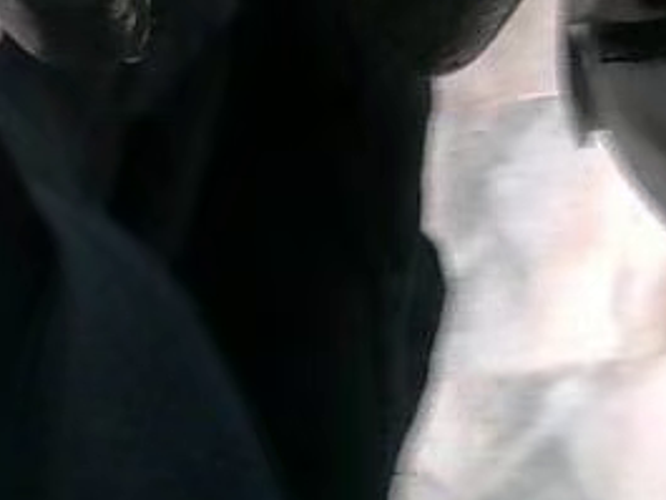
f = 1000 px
**Question:** Find which of the spot at 534,159 and the spot at 596,18 lies farther from the camera.
[a] the spot at 596,18
[b] the spot at 534,159
**Answer:** b

**Question:** Tell me the distance between the camera and the spot at 513,257.
[a] 88.0 cm
[b] 52.6 cm
[c] 18.8 cm
[d] 31.5 cm
**Answer:** a

**Question:** What distance is there between the spot at 513,257 and the spot at 534,159?
[a] 6.1 cm
[b] 9.3 cm
[c] 4.0 cm
**Answer:** b

**Question:** Give the depth of the spot at 647,451 relative to the camera.
[a] 101.2 cm
[b] 51.2 cm
**Answer:** a

